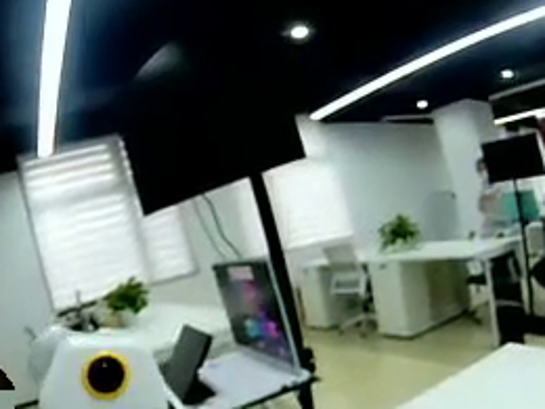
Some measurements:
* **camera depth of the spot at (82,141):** 176.8 in
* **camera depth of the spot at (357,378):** 124.4 in
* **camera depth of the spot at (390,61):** 184.5 in
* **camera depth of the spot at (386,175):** 243.2 in
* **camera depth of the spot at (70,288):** 159.3 in
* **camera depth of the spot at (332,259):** 183.3 in
